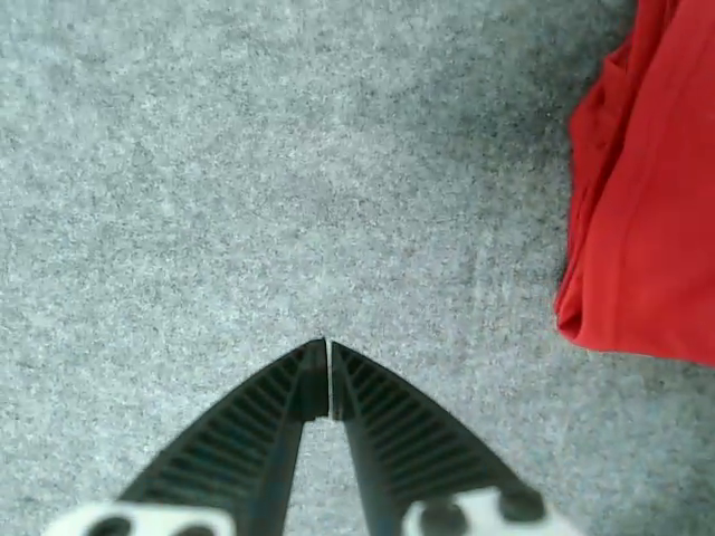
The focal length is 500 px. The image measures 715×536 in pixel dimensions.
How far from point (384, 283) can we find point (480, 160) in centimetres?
6.7

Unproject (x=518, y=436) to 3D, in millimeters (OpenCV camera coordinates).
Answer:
(76, 78, 237)

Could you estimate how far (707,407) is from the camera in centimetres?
22.5

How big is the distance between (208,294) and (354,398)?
14.6 cm

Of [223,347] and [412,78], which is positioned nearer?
[412,78]

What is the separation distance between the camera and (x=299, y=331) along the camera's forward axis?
0.774 ft

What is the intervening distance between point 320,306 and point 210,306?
52 millimetres

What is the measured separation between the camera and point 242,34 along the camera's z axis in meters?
0.208

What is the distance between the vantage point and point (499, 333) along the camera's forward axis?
0.744 feet

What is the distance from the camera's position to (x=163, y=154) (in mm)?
222

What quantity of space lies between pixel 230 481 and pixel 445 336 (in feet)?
0.523

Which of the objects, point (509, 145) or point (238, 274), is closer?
point (509, 145)

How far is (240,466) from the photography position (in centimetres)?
8.6

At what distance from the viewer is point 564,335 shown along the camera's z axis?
8.54 inches

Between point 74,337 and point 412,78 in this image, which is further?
point 74,337

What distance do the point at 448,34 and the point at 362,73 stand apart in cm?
3.7

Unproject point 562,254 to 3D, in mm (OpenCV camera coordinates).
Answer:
(88, -6, 216)

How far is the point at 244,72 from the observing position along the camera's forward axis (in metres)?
0.211

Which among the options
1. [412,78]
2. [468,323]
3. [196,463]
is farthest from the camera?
[468,323]

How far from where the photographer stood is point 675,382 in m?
0.224

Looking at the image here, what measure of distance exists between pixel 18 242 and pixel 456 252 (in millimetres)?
205

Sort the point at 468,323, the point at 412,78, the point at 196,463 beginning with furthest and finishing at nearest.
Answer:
the point at 468,323 > the point at 412,78 > the point at 196,463

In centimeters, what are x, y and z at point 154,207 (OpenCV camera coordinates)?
(-9.1, -2.8, 22.9)
